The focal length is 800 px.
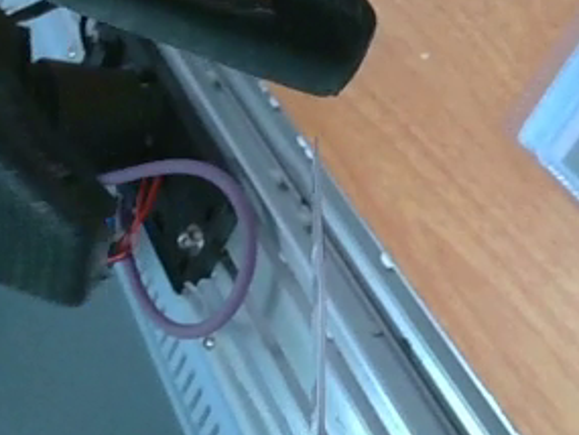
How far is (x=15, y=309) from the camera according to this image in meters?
0.641

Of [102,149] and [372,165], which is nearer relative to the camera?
[372,165]

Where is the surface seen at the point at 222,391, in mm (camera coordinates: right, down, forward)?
(-32, 83, 386)

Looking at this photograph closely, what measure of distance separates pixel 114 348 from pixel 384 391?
236 millimetres

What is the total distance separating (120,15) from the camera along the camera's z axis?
5.72 inches

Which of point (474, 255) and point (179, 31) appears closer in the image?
point (179, 31)

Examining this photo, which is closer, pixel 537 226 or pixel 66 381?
pixel 537 226

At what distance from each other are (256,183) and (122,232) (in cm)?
10.0

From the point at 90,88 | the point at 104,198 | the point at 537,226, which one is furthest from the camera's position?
the point at 90,88

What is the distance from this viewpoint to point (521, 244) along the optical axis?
252mm

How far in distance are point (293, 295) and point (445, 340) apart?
8.7cm

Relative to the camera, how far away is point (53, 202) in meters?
0.081

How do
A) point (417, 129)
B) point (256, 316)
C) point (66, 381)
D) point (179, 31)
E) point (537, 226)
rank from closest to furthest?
point (179, 31) < point (537, 226) < point (417, 129) < point (256, 316) < point (66, 381)

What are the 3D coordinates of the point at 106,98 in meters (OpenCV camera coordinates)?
(-0.092, -0.060, 0.408)

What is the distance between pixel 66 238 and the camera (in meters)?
0.082

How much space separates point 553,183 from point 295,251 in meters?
0.133

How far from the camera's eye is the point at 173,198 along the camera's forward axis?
412 millimetres

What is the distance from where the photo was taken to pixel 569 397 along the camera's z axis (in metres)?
0.236

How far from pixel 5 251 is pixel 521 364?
7.79 inches

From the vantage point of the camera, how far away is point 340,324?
321 mm

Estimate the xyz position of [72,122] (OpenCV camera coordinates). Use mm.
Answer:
(-107, -47, 396)

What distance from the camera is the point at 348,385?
0.319 m

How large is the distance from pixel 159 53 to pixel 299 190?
0.457 feet
